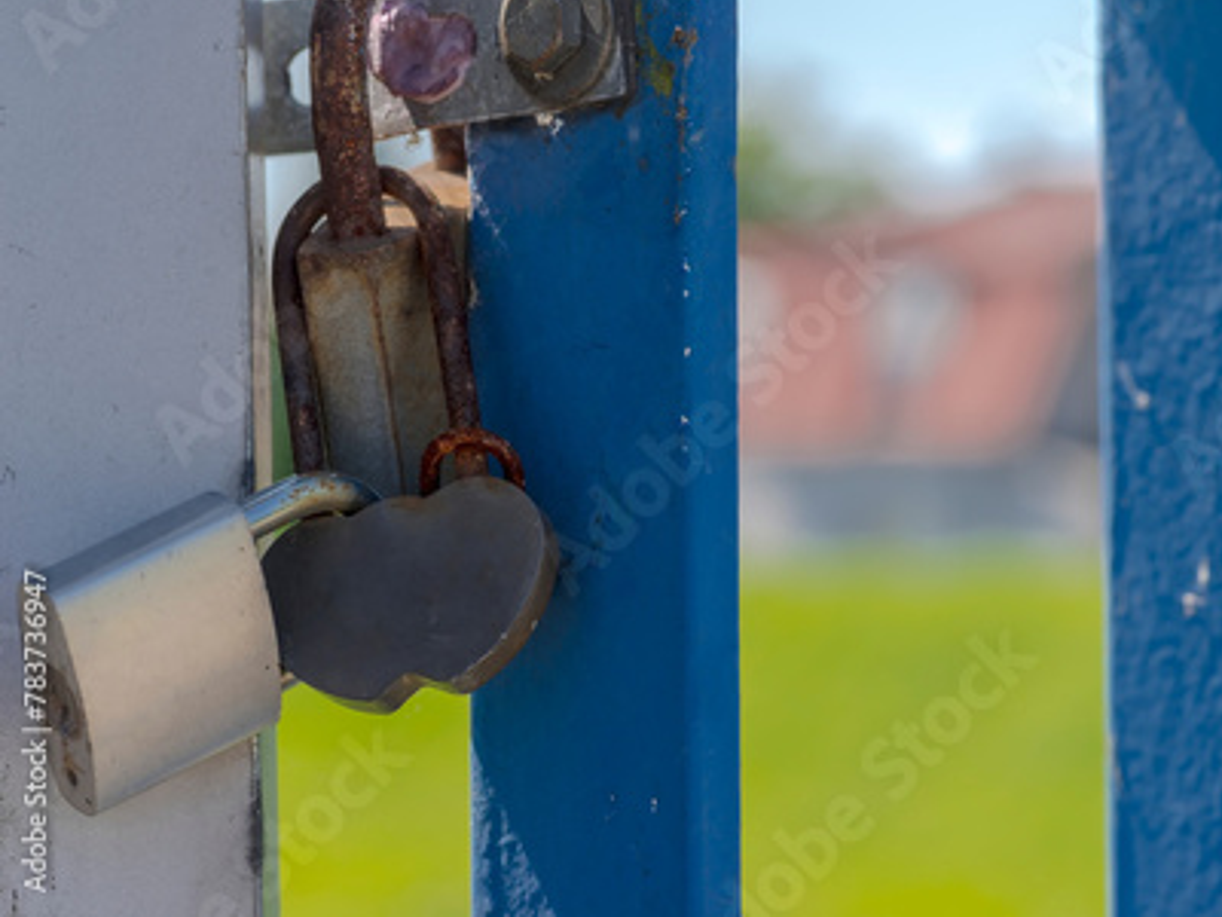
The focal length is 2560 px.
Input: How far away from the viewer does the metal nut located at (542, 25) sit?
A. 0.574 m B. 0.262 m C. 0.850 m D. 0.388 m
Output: D
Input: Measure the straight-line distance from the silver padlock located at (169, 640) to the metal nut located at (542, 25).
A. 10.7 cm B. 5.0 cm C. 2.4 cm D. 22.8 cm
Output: A
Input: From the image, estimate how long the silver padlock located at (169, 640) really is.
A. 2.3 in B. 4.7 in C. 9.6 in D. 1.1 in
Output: A
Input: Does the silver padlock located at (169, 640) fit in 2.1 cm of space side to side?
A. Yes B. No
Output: B
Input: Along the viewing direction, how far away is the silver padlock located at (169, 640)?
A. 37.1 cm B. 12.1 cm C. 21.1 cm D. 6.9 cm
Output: A
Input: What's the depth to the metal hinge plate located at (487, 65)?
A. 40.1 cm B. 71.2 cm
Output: A
